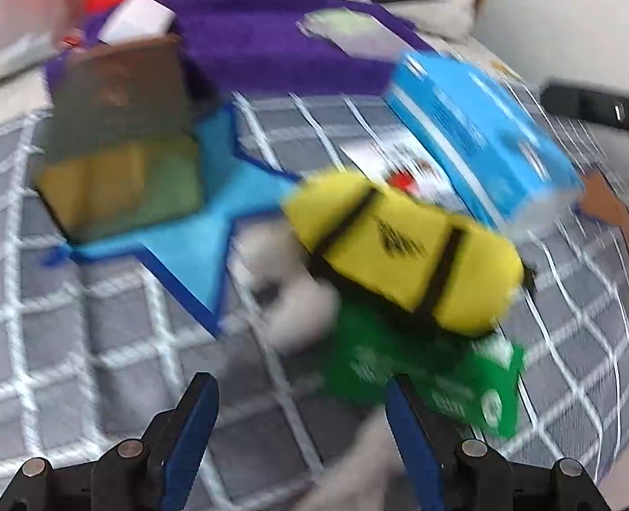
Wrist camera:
Can you estimate how far the green packet at x=427, y=380 is from the spot at x=499, y=276 (centimetres)? Roughly 5.6cm
Can you estimate how far the spot at x=568, y=138 is from the spot at x=144, y=336 (centimetres)? Roughly 51.9cm
Can you estimate how far the spot at x=540, y=413 is from the spot at x=164, y=18 (centimetres)? Roughly 44.5cm
Can you estimate how far the spot at x=340, y=409 is from the spot at x=267, y=80 (centimetres)? Roughly 23.0cm
What depth does the camera see the green packet at x=427, y=380 at (centimetres)? Roughly 14.3cm
what depth is the spot at x=540, y=413 at
Give it in centimetres. Roughly 15.7cm
How far from the camera would you say the spot at x=499, y=276 is (centimetres)? Roughly 13.4cm
